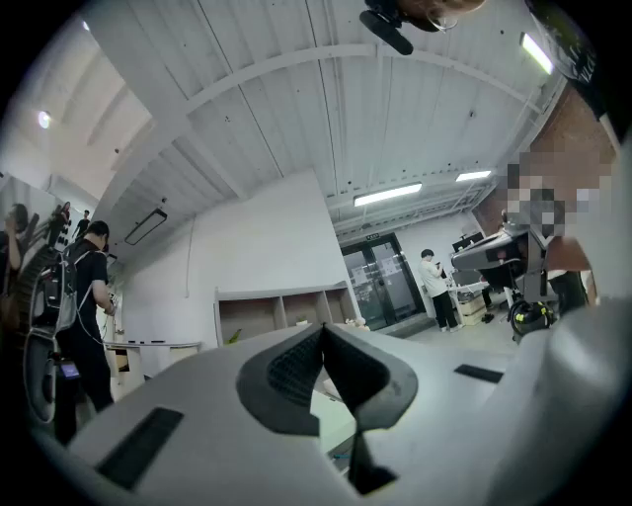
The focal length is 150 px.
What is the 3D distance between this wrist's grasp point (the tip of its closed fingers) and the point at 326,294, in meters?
1.058

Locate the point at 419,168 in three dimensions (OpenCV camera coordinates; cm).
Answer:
(184.4, -153.1, 222.9)

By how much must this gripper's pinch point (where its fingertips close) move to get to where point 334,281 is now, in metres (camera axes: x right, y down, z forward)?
(0.124, 0.199, 1.144)

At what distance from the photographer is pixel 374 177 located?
2.283 m

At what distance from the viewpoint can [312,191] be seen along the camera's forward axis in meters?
1.689

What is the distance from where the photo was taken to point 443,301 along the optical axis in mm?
2196

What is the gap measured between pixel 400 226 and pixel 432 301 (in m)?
2.148

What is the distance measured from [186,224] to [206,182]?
3.012 feet

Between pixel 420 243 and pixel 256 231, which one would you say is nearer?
pixel 256 231

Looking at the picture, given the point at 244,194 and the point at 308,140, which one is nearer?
the point at 308,140

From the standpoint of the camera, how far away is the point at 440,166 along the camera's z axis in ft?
7.326

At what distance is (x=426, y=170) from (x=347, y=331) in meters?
3.409

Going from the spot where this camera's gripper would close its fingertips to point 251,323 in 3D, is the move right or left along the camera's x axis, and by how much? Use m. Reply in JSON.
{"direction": "left", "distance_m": 0.367}

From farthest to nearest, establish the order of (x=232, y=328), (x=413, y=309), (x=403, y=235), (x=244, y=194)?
(x=403, y=235) > (x=413, y=309) > (x=244, y=194) > (x=232, y=328)

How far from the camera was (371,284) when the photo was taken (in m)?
3.746

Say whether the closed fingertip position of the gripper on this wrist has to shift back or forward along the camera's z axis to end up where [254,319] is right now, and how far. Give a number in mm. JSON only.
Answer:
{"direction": "forward", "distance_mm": 619}

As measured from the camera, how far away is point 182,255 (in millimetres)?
1734

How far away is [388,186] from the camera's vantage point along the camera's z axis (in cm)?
251.3

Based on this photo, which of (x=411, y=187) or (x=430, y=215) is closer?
(x=411, y=187)

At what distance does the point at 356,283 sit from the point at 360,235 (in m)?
1.247

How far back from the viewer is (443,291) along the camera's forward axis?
7.405 feet

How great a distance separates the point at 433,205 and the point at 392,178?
167.7 cm

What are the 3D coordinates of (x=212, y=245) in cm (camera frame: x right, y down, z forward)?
(-135.1, -7.7, 167.0)

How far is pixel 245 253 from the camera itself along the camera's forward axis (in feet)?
4.996

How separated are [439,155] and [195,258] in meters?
4.261

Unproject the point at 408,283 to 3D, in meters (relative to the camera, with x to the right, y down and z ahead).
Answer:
(2.379, 0.840, 3.579)

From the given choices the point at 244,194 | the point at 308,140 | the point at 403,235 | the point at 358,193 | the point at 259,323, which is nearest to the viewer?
the point at 259,323
